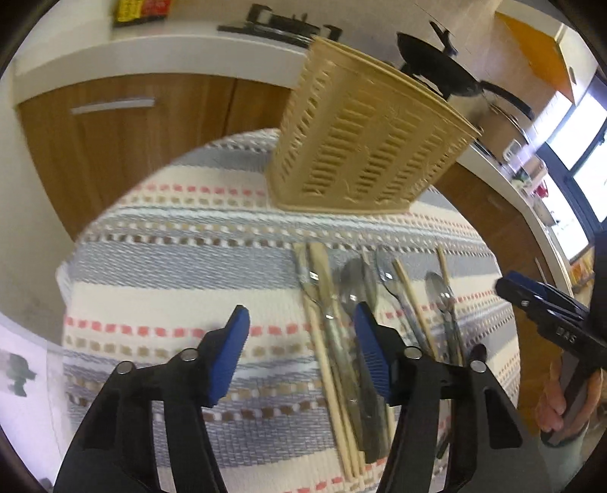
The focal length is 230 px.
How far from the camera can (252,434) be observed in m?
0.111

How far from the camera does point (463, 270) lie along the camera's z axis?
0.903ft

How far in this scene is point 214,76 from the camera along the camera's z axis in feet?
0.676

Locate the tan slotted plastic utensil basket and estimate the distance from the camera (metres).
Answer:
(364, 151), 0.166 metres

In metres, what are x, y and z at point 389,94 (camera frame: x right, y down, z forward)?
(0.056, -0.103, 0.119)

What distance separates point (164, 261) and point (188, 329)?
0.175ft

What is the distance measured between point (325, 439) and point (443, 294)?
20.1cm

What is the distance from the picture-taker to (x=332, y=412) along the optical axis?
0.133 metres

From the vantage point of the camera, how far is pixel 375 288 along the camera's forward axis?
0.201 metres

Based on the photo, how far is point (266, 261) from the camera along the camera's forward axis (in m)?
0.178

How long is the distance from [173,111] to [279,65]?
0.151 m

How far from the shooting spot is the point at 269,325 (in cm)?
15.4

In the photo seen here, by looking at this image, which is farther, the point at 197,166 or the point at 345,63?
the point at 197,166

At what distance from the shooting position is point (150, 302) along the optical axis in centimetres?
13.0

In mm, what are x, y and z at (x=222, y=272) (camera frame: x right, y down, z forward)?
(-58, 15, 161)

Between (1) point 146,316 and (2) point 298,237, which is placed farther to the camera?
(2) point 298,237

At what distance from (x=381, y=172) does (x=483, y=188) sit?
1.789 ft

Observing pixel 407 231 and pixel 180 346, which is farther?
pixel 407 231

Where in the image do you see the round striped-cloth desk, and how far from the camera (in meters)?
(159, 273), 0.143 meters
